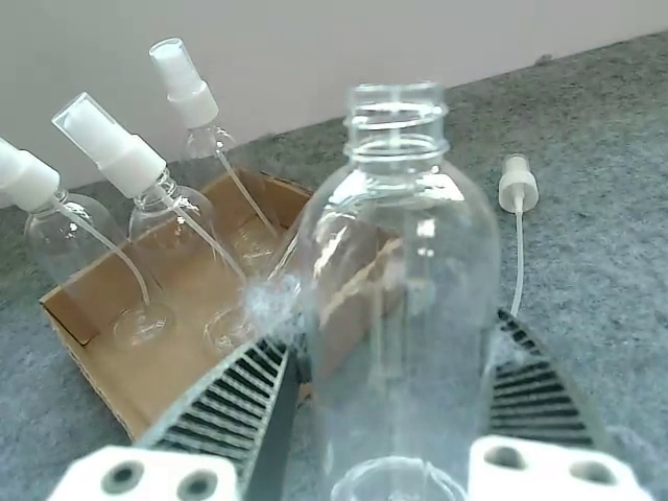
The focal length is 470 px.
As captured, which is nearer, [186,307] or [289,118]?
[186,307]

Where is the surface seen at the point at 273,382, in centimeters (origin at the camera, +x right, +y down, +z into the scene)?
(-1.3, 2.9, 10.5)

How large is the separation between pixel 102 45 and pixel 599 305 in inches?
15.86

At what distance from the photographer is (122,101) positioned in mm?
415

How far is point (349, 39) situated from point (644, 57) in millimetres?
253

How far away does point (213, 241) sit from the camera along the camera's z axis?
9.28 inches

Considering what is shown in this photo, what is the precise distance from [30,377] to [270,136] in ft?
0.906

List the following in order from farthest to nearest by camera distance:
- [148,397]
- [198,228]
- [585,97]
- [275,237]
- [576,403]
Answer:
[585,97]
[275,237]
[148,397]
[198,228]
[576,403]

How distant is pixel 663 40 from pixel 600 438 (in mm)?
474

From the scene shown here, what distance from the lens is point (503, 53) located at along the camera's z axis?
1.406ft

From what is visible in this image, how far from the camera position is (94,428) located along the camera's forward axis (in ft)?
0.814

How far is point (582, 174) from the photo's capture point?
0.309 metres

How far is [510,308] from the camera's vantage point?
243 mm

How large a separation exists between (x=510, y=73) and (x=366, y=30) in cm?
14.0

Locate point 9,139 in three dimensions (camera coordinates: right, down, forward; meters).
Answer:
(-0.293, -0.100, 0.426)

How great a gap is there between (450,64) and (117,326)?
1.149ft

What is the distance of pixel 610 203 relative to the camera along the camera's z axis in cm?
28.4

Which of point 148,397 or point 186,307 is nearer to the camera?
point 148,397

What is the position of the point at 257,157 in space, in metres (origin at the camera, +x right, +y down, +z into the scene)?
(-0.069, -0.084, 0.426)

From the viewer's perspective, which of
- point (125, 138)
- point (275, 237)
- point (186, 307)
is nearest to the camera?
point (125, 138)

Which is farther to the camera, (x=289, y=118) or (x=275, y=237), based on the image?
(x=289, y=118)

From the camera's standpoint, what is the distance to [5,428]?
0.856 feet

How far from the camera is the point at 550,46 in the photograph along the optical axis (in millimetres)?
430
